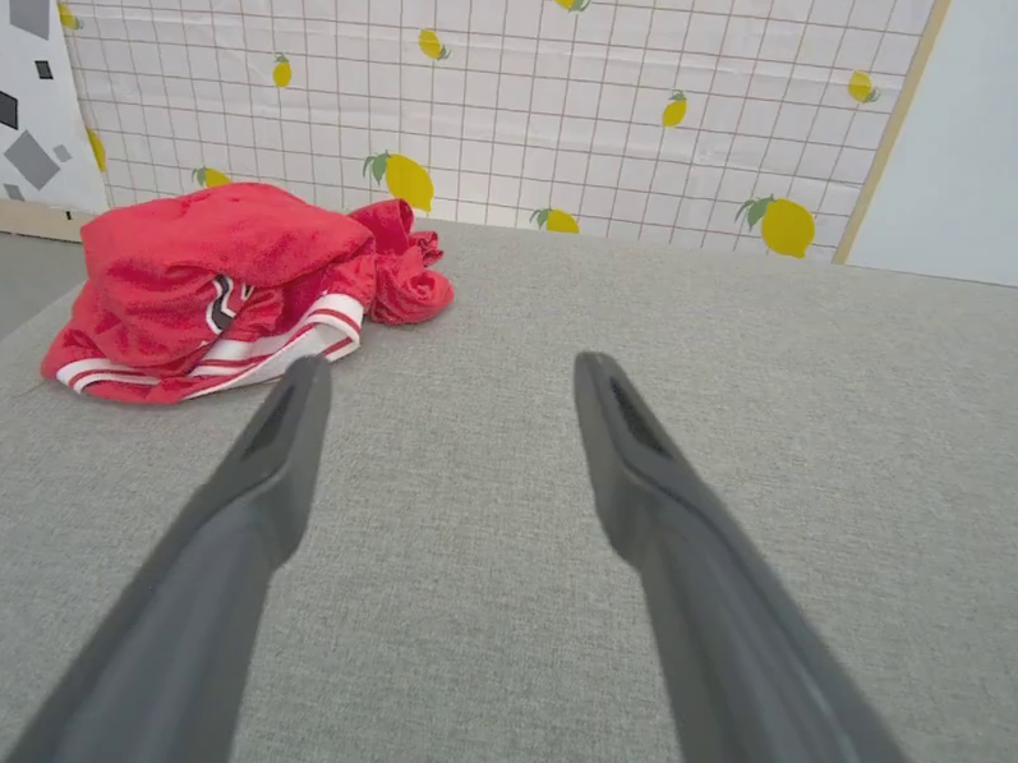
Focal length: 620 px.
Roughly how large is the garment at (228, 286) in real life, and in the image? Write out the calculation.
Actual span ≈ 21.8 cm
Edge pixels: (69, 322), (435, 241)
Span in the image = √((435 - 69)² + (322 - 241)²) = 375 px
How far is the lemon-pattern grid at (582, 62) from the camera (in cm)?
90.2
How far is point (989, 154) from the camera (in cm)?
98.4
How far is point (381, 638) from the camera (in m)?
0.204
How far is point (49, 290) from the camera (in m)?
1.060
